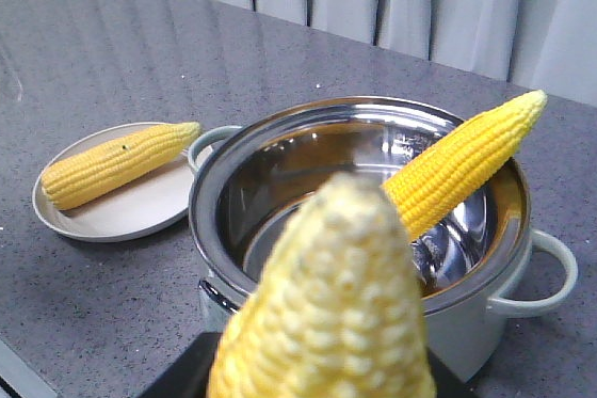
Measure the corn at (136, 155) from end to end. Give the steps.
True size ≈ 17.8 cm
Edges: (44, 193), (199, 130)
Apparent size = √((199 − 44)² + (193 − 130)²) = 167 px
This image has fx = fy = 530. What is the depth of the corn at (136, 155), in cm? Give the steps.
Depth = focal length × true size / apparent size = 530 × 17.8 / 167 = 56.5 cm
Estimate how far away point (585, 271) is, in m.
0.488
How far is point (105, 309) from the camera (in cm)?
48.6
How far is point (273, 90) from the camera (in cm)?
74.2
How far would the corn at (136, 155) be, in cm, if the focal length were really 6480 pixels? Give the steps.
Depth = focal length × true size / apparent size = 6480 × 17.8 / 167 = 690.7 cm
